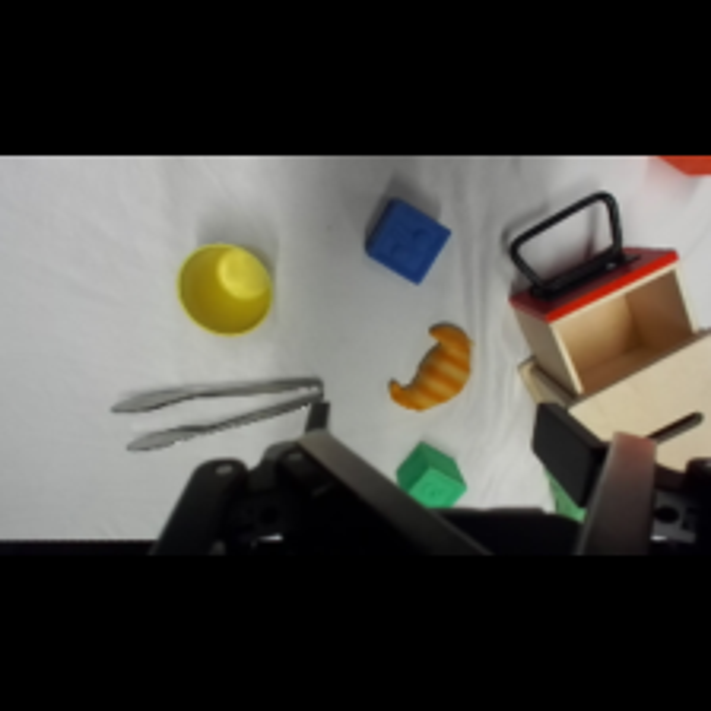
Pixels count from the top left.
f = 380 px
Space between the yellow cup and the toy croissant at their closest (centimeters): 16.4
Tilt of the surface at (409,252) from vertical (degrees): 89
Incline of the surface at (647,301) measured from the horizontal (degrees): 88
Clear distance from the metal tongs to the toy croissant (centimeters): 8.1
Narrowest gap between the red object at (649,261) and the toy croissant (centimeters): 5.7
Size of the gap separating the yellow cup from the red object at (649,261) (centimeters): 24.8
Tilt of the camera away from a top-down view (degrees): 21
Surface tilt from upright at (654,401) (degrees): 87
